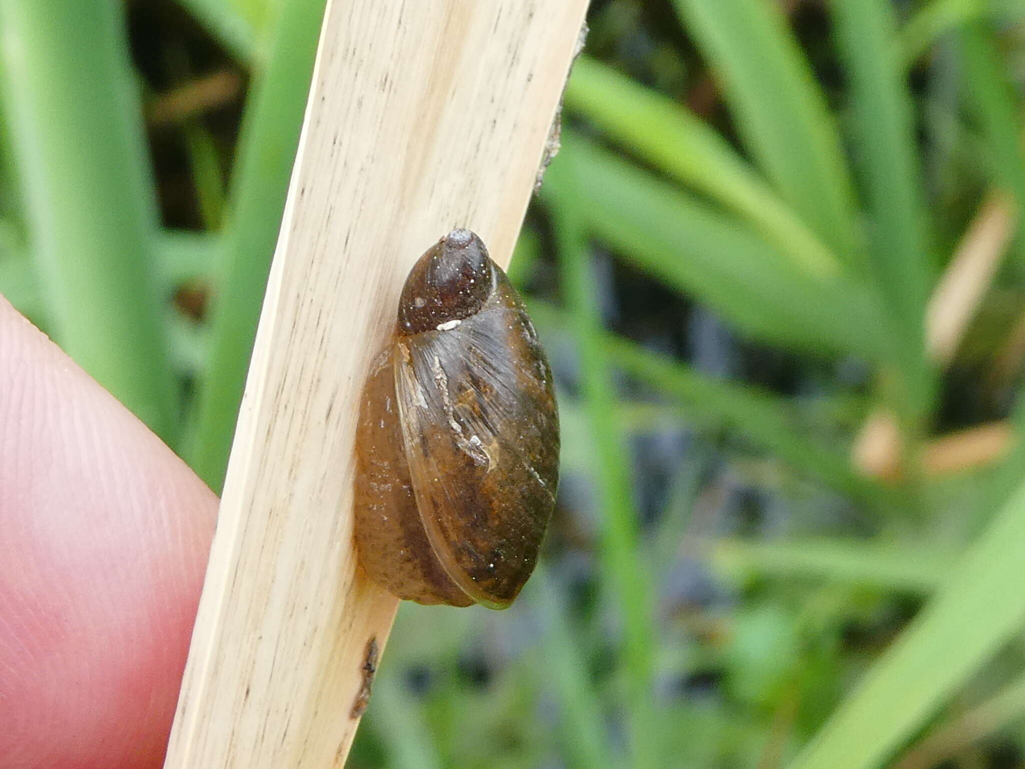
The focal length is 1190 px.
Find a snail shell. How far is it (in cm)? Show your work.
Position in the image: (457, 436)
Edge pixels: (448, 602), (466, 230)
Span in pixels = sqrt((466 - 448)^2 + (602 - 230)^2) = 372 px
Physical span: about 1.2 cm
Distance = focal length * physical span / span in pixels = 1190 * 1.2 / 372 = 3.8 cm
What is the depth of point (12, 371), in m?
0.045
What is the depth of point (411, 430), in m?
0.039
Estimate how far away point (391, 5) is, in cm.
3.4
